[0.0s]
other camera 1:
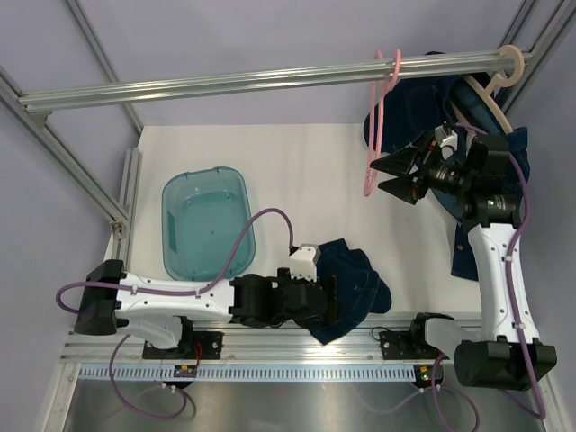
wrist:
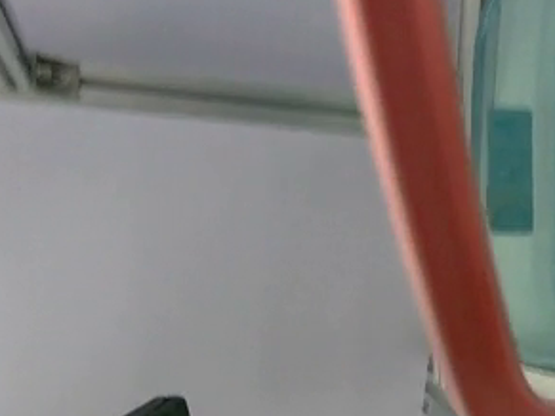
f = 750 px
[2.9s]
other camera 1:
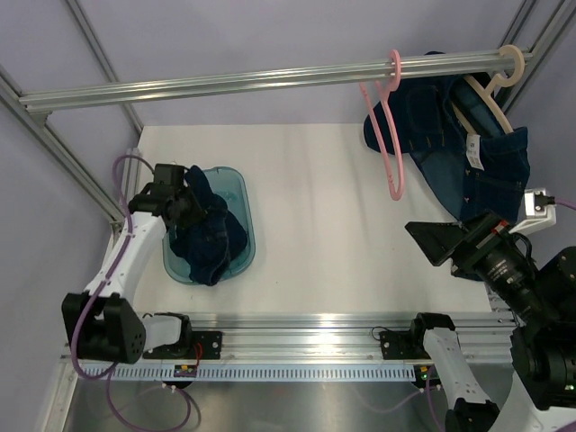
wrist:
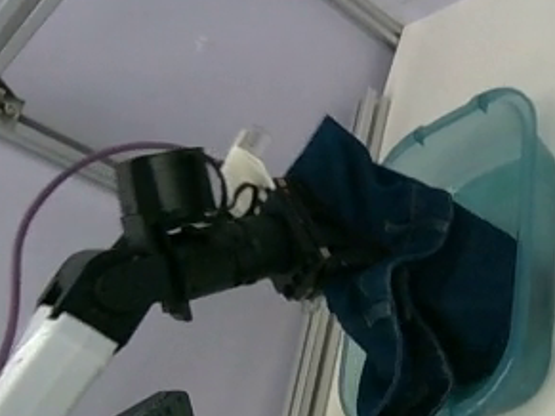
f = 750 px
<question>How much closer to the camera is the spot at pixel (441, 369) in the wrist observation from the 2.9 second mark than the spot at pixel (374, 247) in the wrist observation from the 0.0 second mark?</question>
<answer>29.6 centimeters.</answer>
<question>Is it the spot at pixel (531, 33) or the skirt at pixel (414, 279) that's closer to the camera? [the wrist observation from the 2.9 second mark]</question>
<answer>The skirt at pixel (414, 279).</answer>
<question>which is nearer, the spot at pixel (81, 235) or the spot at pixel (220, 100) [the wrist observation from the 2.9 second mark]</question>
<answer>The spot at pixel (81, 235).</answer>
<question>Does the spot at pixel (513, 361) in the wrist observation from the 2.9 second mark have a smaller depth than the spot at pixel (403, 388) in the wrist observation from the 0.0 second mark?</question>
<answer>Yes.</answer>
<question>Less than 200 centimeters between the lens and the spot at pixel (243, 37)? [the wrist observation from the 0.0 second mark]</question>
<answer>Yes.</answer>
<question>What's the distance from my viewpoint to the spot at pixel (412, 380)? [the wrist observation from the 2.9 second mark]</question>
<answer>62.6 centimeters.</answer>
